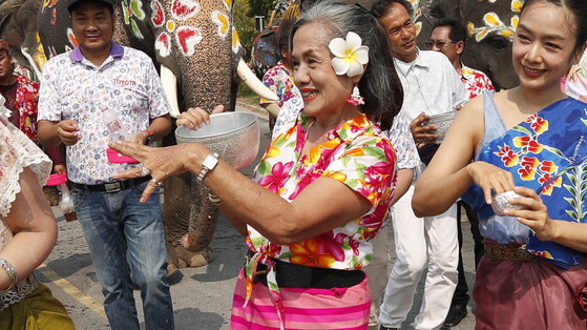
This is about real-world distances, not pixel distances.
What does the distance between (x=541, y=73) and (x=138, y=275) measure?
8.27 feet

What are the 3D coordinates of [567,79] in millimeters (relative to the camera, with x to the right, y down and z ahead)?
(1224, -380, 3675)

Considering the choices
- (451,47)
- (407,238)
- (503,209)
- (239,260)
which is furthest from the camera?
(239,260)

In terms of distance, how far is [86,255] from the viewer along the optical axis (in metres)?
7.59

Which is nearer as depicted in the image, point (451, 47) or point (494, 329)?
point (494, 329)

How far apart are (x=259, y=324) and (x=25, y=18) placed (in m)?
7.20

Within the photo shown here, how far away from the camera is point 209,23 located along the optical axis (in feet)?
18.8

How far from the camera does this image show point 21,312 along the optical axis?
255 cm

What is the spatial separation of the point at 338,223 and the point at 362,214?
89mm

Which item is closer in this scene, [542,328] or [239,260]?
[542,328]

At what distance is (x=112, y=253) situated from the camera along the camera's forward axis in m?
4.37

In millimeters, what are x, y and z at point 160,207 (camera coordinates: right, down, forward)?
(-667, 210, 4361)

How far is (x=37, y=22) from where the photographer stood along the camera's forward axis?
7.71m

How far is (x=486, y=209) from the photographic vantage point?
2560 mm

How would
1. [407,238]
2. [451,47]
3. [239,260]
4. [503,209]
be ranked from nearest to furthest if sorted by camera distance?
1. [503,209]
2. [407,238]
3. [451,47]
4. [239,260]

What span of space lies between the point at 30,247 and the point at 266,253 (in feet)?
2.23

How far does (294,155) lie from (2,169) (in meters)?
0.84

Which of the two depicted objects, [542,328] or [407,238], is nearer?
[542,328]

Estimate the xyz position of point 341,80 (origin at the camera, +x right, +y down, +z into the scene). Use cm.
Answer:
(14, -25, 248)

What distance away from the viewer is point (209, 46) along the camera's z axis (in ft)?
18.6

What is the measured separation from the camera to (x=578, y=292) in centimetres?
247

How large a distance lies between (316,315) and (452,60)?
3322mm

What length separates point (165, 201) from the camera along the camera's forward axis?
644cm
